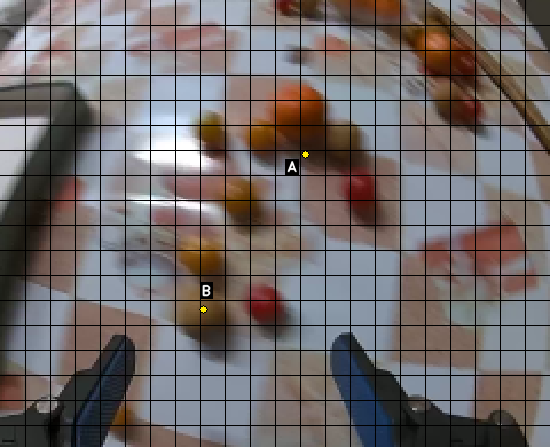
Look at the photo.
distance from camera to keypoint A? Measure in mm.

207

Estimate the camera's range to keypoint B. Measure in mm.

151

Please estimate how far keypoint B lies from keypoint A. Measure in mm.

117

